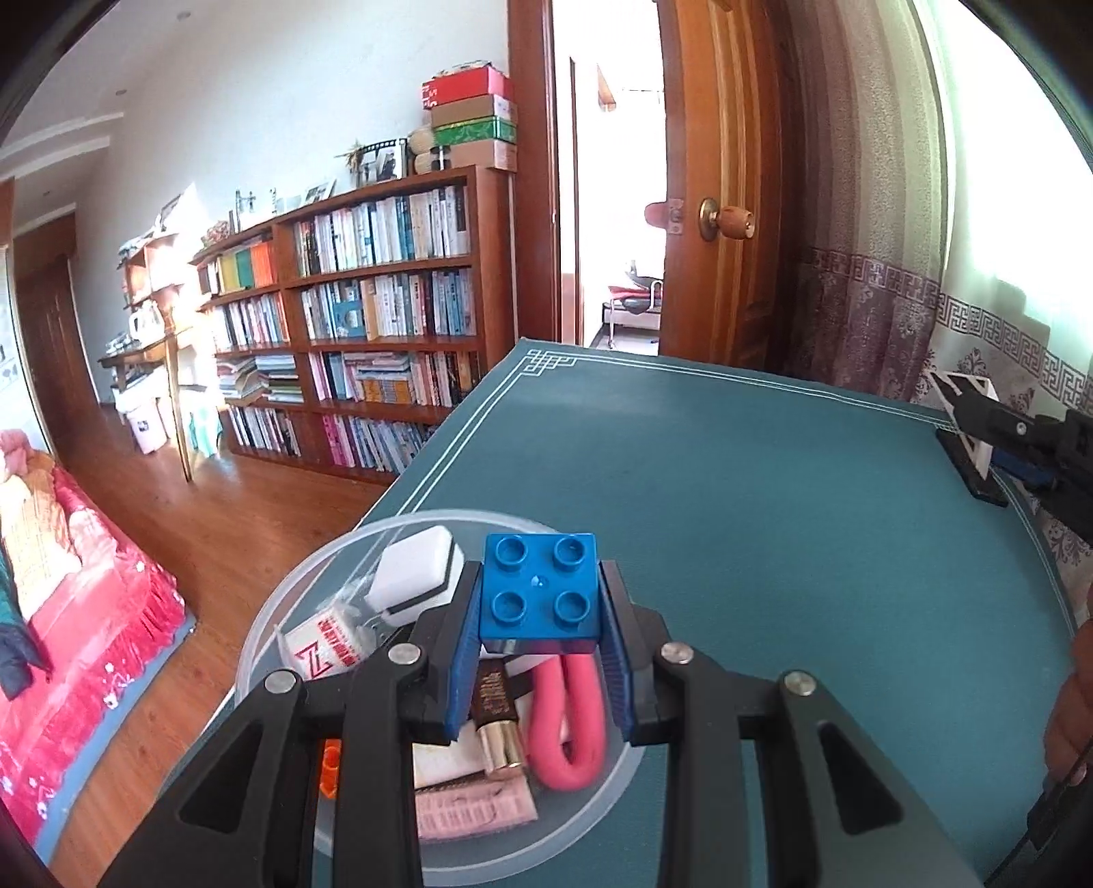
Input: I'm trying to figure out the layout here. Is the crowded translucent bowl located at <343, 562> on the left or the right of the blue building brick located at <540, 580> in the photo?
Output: left
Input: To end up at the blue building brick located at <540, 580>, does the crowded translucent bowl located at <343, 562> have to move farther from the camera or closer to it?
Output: closer
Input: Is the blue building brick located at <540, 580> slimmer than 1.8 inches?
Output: Yes.
